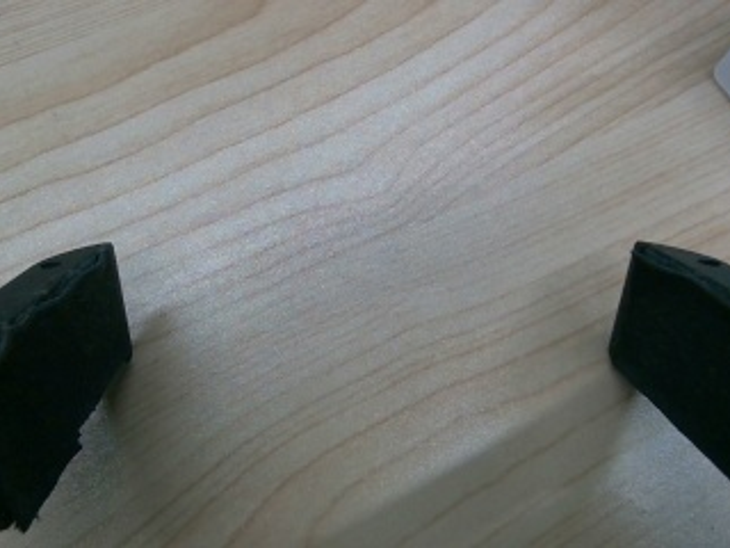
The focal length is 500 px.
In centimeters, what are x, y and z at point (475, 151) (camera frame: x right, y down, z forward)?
(2.5, -2.8, 11.4)

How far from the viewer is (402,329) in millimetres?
97

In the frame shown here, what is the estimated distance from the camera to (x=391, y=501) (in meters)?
0.085

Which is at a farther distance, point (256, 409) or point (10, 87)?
point (10, 87)

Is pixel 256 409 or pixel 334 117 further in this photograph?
pixel 334 117

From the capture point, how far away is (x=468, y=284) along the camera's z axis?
102 mm

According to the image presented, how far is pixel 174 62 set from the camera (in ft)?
0.392

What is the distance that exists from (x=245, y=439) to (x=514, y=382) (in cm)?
5.1

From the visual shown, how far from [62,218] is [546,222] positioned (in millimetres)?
103

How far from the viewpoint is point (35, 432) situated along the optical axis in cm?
5.9

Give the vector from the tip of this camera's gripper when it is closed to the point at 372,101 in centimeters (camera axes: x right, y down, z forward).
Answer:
(-0.1, -4.3, 0.6)

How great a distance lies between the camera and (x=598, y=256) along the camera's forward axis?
10.6 centimetres

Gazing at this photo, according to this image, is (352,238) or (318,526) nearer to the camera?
(318,526)

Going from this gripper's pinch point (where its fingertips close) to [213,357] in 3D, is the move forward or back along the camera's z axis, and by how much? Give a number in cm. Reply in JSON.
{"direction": "back", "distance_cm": 1.9}

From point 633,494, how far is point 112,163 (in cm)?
12.2

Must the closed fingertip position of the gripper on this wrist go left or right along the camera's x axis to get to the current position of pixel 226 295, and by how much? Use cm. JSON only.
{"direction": "left", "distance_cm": 3.1}

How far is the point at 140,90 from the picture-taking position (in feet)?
0.379

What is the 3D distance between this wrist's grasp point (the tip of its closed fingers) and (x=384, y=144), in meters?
0.032

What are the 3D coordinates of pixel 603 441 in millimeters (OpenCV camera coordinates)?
(43, 30, 91)

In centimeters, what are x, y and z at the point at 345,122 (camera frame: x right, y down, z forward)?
(-0.5, -3.5, 11.5)

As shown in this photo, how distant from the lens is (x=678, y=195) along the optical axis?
0.371ft

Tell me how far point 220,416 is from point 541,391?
0.196ft

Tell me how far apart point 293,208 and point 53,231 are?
0.051m

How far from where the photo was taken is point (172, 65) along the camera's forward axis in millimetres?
119

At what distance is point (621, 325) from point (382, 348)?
4.2cm
